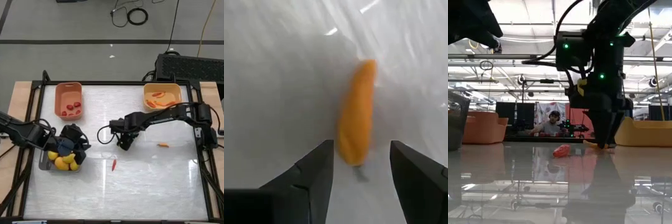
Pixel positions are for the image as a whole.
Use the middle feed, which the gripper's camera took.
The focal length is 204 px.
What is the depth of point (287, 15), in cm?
9.9
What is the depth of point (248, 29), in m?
0.099
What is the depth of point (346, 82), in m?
0.110
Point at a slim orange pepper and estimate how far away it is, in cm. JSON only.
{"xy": [356, 118], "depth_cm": 10.6}
